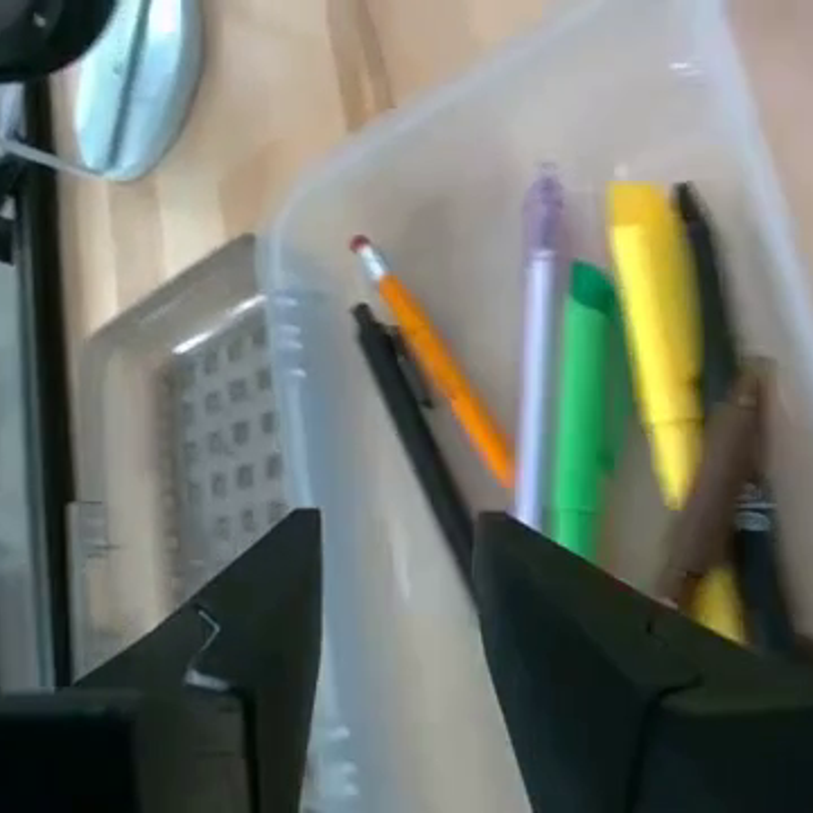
### Which way does the yellow pen at column 653, row 306 travel if it's shoved inward, toward the photo's middle, left or right?
[A] left [B] right
A

### Suppose two copies of the green pen at column 574, row 403 slid sideways at the same speed in opposite directions. Which way, left or right, is the one that exits the photo last going?
[A] right [B] left
B

### If a vertical line through the gripper splits the frame and I delete the piece holding the pale purple pen at column 534, row 328, is it the left or right piece that gets deleted?
[A] right [B] left
A

### Moving the pale purple pen at column 534, row 328 the greatest distance sideways to touch a side border, which border, left or right, would it touch?
[A] right [B] left
B

### If a finger tracing straight across the picture must touch the yellow pen at column 653, row 306 before the orange pencil at column 443, row 366, does it start from the left or right?
[A] left [B] right
B

### From the camera's view, does putting your hand on the left side of the orange pencil at column 443, row 366 and pushing move the orange pencil at column 443, row 366 toward the green pen at column 574, row 403?
[A] yes [B] no
A

